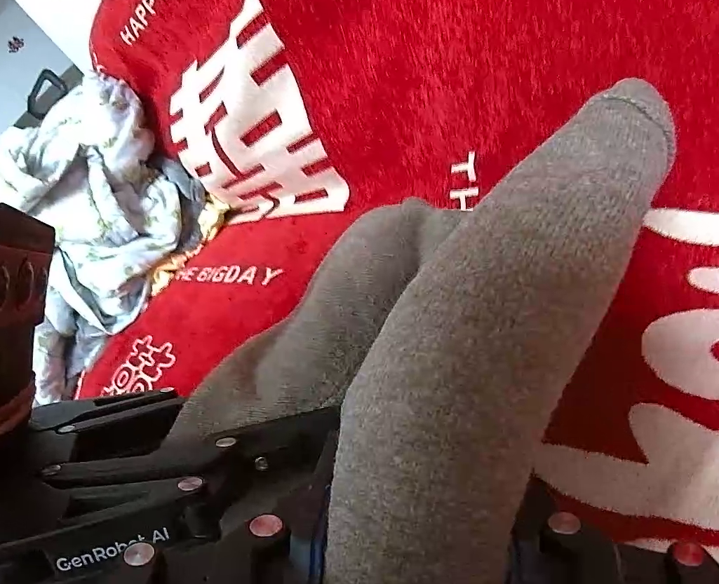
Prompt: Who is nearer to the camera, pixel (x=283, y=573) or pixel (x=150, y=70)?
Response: pixel (x=283, y=573)

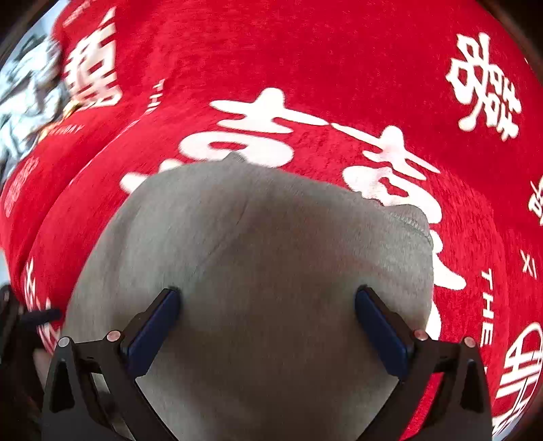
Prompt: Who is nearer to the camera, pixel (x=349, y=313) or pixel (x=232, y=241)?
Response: pixel (x=349, y=313)

